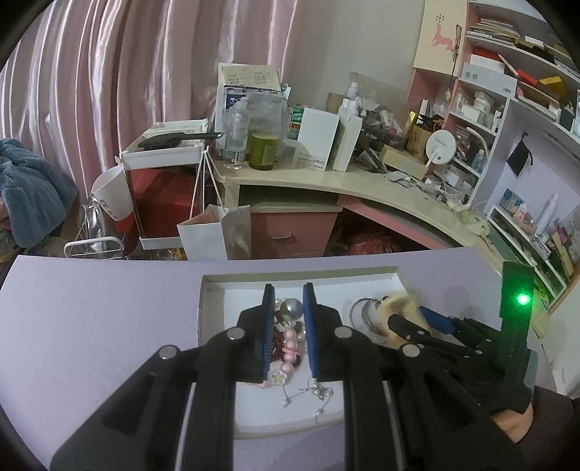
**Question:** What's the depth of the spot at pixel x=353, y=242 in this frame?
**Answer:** It's about 103.2 centimetres away.

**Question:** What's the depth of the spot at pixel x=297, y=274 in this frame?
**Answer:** It's about 28.8 centimetres away.

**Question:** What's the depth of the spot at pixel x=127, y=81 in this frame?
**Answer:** It's about 48.1 centimetres away.

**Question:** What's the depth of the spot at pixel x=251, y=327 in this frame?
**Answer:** It's about 7.9 centimetres away.

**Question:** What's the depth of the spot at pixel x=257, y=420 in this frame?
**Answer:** It's about 15.6 centimetres away.

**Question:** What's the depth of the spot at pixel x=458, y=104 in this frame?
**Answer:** It's about 64.1 centimetres away.

